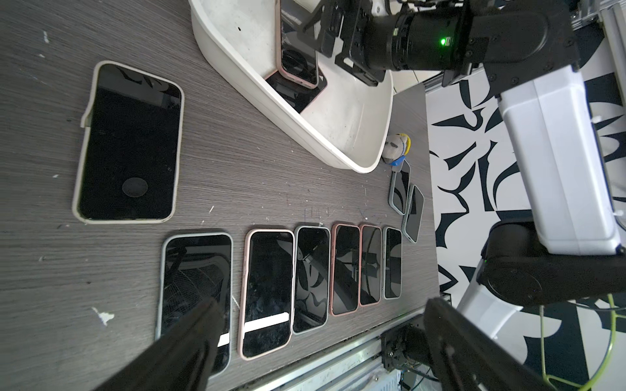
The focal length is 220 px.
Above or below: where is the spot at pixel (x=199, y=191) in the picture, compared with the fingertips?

Above

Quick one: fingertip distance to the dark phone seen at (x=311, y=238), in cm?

About 27.2 cm

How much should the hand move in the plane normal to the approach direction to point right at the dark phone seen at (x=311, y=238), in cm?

1.0 cm to the left / 14.6 cm down

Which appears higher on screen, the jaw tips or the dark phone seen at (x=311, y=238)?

The dark phone seen at (x=311, y=238)

